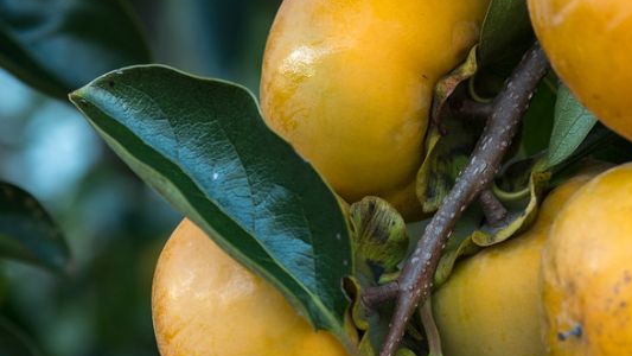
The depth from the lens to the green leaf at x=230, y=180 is 484 mm.
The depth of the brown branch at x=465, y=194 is 490 mm.
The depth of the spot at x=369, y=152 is 504 mm.
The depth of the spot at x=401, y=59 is 499 mm.
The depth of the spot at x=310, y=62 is 497 mm.
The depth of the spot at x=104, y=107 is 483 mm.
